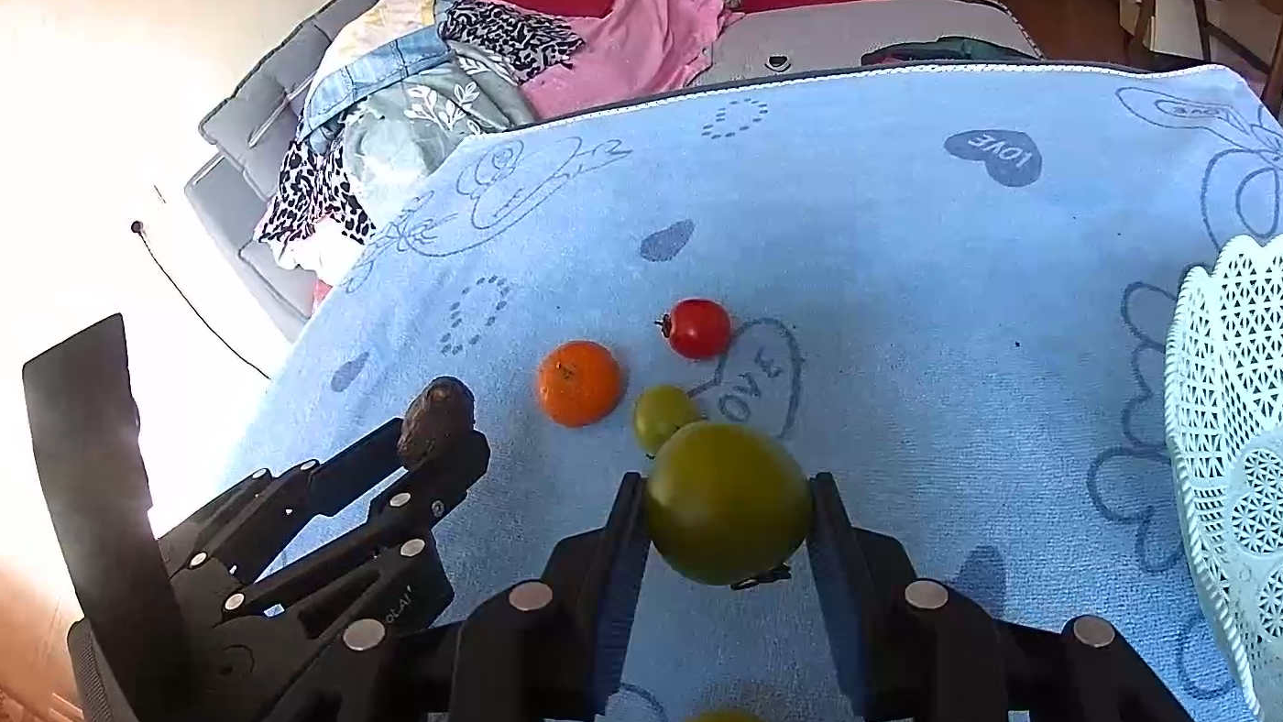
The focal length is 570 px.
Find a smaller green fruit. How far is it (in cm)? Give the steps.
Position in the image: (661, 408)
Endpoints: (635, 434), (686, 394)
Size in the image = √((686 - 635)² + (434 - 394)²) = 65 px
Actual size ≈ 2.6 cm
Distance from the camera = focal length × actual size / size in the image = 570 × 2.6 / 65 = 22.8 cm
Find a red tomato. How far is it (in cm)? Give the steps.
Position in the image: (696, 330)
Endpoints: (675, 305), (722, 352)
Size in the image = √((722 - 675)² + (352 - 305)²) = 66 px
Actual size ≈ 3.0 cm
Distance from the camera = focal length × actual size / size in the image = 570 × 3.0 / 66 = 25.9 cm
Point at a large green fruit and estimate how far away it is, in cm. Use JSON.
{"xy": [727, 503], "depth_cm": 10.5}
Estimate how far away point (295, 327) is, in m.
1.365
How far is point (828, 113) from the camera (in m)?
0.403
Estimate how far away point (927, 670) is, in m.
0.062
